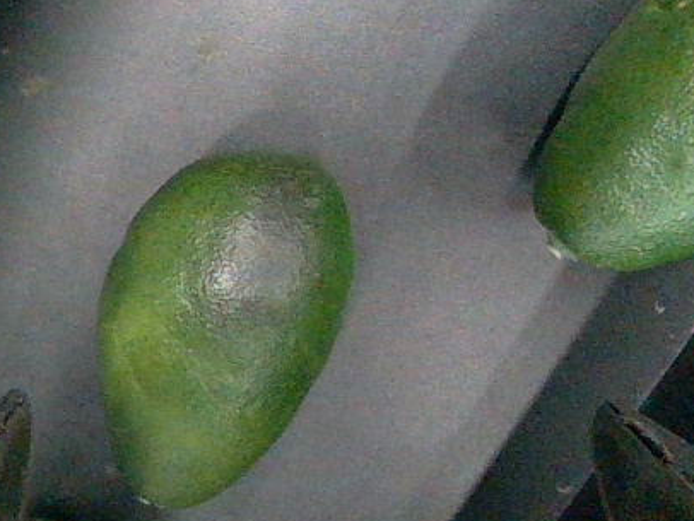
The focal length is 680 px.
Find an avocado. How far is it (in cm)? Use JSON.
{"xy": [226, 321], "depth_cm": 14.0}
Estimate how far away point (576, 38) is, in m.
0.168
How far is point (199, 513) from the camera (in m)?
0.219
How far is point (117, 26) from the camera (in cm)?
17.9
